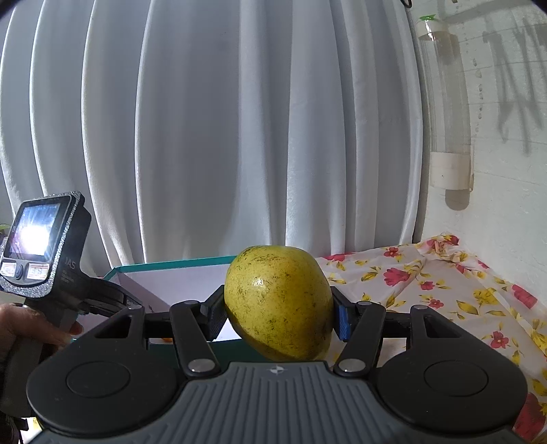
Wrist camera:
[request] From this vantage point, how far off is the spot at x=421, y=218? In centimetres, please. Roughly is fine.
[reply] 63
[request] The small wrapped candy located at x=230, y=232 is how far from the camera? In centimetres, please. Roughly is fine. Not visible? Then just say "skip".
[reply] skip
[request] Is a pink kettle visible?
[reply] Nope.
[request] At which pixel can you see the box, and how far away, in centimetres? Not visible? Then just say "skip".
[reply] x=164, y=273, 40 centimetres
